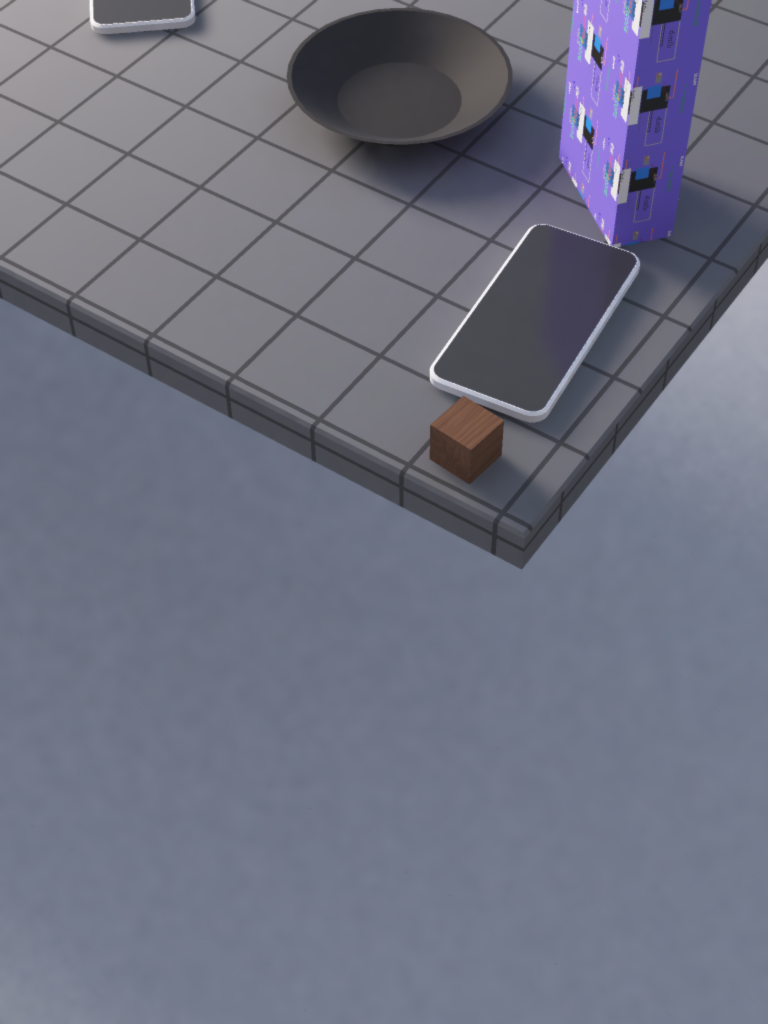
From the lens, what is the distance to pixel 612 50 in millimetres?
908

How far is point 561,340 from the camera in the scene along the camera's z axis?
3.026ft

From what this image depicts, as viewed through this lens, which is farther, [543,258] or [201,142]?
[201,142]

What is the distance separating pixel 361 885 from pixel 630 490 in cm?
53.3

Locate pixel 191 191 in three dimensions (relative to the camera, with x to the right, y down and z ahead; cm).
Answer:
(-12.0, -20.0, 101.9)

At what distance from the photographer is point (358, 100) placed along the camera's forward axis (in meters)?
1.07

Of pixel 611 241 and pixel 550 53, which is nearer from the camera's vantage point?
pixel 611 241

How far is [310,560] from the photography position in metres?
1.67

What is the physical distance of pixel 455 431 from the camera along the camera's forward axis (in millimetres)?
853

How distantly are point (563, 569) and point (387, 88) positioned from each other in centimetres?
69.9

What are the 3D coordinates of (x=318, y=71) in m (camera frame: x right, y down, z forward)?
(-0.043, -0.289, 1.074)

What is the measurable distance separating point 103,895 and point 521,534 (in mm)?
747

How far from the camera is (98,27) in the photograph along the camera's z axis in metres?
1.12

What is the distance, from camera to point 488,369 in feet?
2.98

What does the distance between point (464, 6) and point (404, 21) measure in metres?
0.07

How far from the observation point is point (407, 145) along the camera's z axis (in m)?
1.04

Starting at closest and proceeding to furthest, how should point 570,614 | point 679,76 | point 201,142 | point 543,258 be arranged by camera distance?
point 679,76 → point 543,258 → point 201,142 → point 570,614
